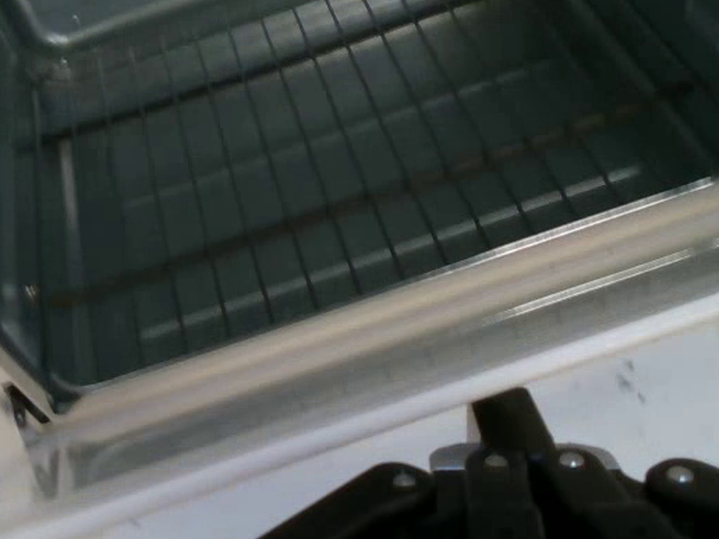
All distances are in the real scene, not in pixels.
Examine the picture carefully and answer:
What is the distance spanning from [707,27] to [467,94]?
138 mm

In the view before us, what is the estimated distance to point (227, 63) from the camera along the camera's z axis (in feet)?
1.830

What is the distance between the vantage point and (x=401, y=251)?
1.447 ft

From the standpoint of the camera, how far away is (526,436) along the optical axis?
0.153 metres

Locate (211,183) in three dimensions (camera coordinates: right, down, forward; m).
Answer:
(-0.087, -0.051, 0.497)

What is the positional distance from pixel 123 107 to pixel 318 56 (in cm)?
13.1

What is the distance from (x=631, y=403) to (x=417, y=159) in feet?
0.578

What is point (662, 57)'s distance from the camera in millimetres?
469

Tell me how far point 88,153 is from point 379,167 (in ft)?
0.624

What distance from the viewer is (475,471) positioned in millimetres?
134

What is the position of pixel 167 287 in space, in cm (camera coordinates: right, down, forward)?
(-10.4, 1.0, 45.7)

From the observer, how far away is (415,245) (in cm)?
44.2

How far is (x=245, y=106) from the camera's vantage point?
0.532 meters

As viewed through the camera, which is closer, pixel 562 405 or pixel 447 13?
pixel 562 405

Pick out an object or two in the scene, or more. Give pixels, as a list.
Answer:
- wire rack (321, 194)

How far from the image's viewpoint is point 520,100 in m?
0.495

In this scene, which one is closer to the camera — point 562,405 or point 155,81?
point 562,405
